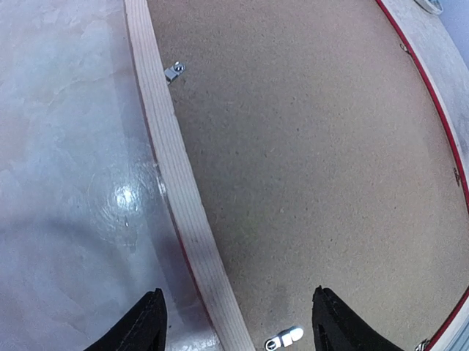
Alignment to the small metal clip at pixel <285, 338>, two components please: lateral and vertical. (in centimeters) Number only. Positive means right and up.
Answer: [+2.9, -5.7]
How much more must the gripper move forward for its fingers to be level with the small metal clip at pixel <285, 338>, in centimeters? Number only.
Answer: 1.2
